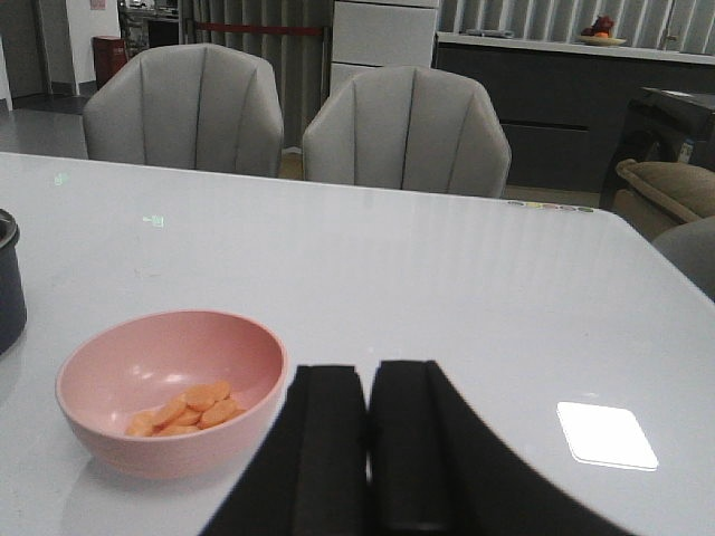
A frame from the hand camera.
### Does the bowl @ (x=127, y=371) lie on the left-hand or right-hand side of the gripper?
Left

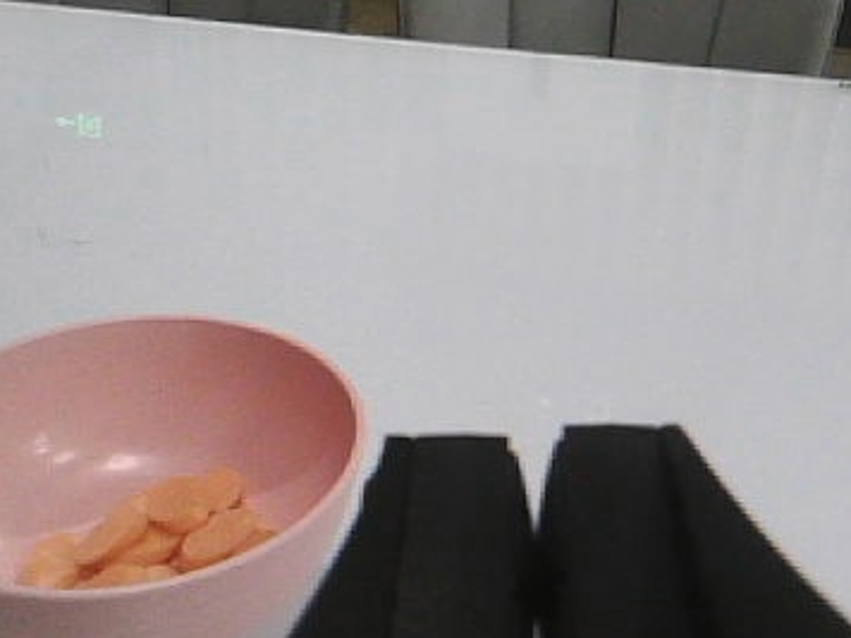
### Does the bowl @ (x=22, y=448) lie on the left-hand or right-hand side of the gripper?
Left

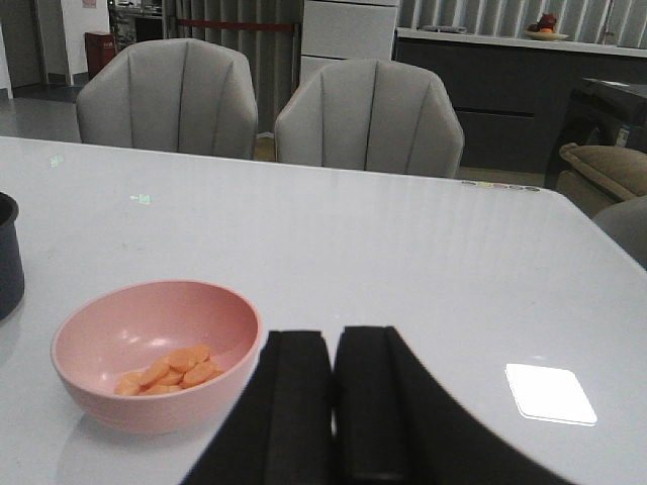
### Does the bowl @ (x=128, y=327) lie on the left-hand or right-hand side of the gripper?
Left

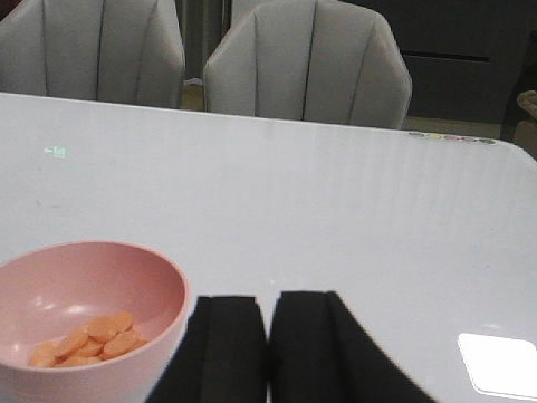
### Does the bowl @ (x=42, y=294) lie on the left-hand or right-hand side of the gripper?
Left

